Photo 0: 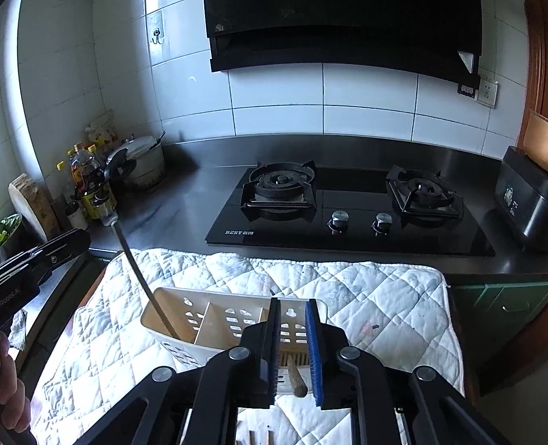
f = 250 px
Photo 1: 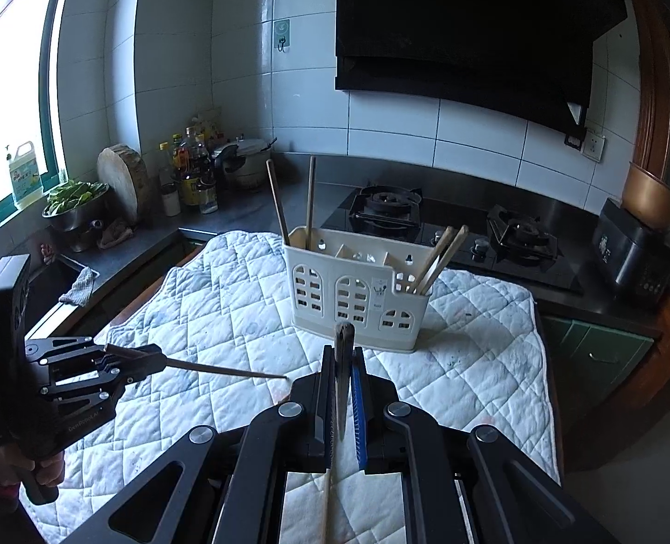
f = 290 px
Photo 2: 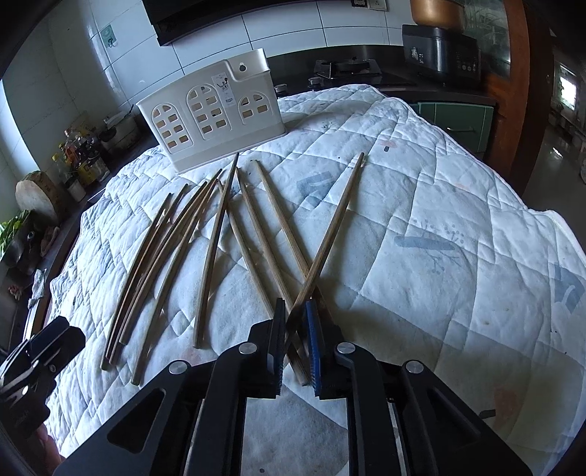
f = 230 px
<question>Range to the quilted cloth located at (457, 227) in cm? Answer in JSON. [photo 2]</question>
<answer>{"estimate_cm": 14.9}</answer>
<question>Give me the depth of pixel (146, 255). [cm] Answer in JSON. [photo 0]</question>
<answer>{"estimate_cm": 53.1}</answer>
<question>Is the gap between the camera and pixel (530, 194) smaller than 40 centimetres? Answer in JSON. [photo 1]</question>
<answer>{"estimate": false}</answer>
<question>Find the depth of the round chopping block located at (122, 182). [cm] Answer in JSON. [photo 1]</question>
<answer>{"estimate_cm": 69.4}</answer>
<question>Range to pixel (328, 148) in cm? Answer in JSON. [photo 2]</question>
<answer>{"estimate_cm": 25.8}</answer>
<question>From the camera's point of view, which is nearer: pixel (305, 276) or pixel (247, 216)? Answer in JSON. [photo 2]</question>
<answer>{"estimate": "pixel (305, 276)"}</answer>
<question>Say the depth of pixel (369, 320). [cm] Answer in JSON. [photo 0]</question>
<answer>{"estimate_cm": 35.0}</answer>
